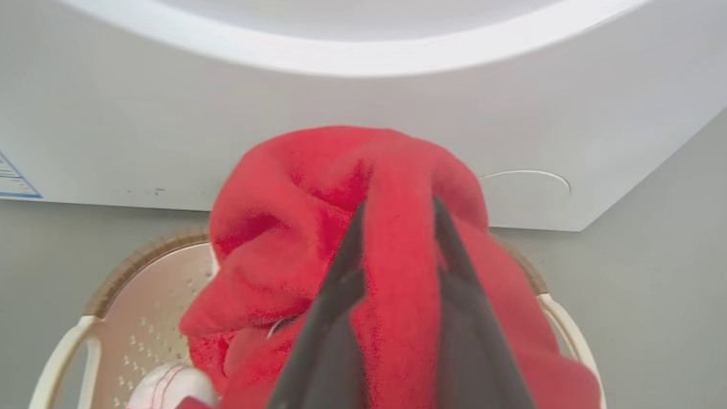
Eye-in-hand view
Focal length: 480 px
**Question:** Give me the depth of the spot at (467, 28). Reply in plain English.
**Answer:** From the lens, the spot at (467, 28) is about 28.8 cm away.

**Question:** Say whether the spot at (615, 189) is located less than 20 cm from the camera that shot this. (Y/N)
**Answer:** N

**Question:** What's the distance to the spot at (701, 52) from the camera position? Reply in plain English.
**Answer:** The distance between the lens and the spot at (701, 52) is 27.5 cm.

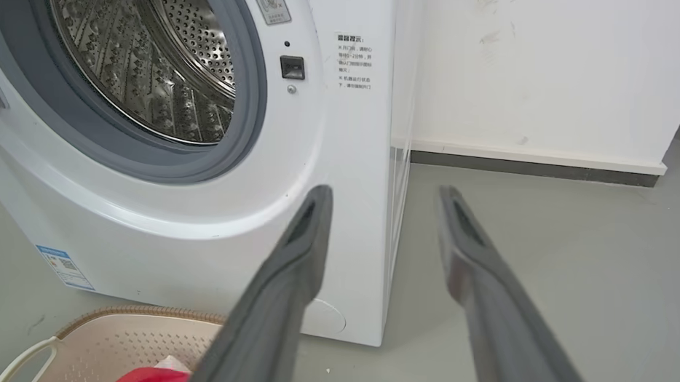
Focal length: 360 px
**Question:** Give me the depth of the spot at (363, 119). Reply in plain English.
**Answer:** From the lens, the spot at (363, 119) is about 34.1 cm away.

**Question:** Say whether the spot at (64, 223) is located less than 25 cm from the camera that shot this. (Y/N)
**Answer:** N

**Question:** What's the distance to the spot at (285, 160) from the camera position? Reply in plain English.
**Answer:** The distance between the lens and the spot at (285, 160) is 42.3 cm.

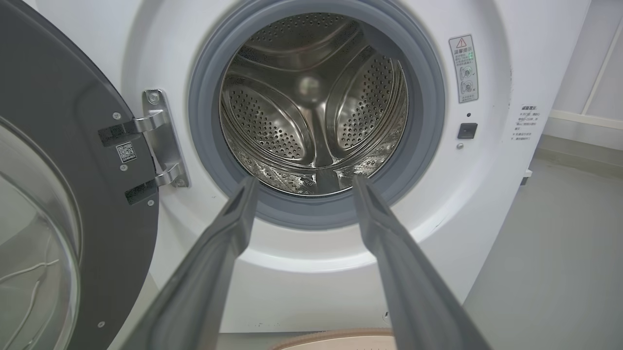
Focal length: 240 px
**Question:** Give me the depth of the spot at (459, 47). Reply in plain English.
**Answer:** From the lens, the spot at (459, 47) is about 27.7 cm away.

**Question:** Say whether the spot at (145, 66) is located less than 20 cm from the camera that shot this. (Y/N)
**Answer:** N

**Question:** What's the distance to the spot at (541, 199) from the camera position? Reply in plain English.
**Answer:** The distance between the lens and the spot at (541, 199) is 95.4 cm.

